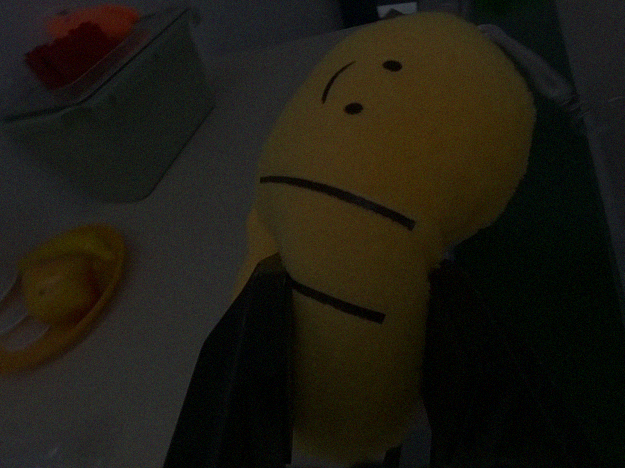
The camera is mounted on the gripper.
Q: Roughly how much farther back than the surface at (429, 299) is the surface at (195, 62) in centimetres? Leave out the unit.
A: 51.7
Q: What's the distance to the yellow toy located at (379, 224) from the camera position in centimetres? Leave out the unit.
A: 6.9
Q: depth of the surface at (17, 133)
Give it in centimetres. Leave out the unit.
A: 46.8
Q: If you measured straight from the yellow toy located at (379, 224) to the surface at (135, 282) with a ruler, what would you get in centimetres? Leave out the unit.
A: 40.8
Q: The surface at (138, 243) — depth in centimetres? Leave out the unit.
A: 46.7
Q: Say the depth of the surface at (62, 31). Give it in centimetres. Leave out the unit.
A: 51.4
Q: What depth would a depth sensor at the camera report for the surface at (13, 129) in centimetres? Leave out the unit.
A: 46.1
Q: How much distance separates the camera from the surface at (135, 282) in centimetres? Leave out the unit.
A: 41.9
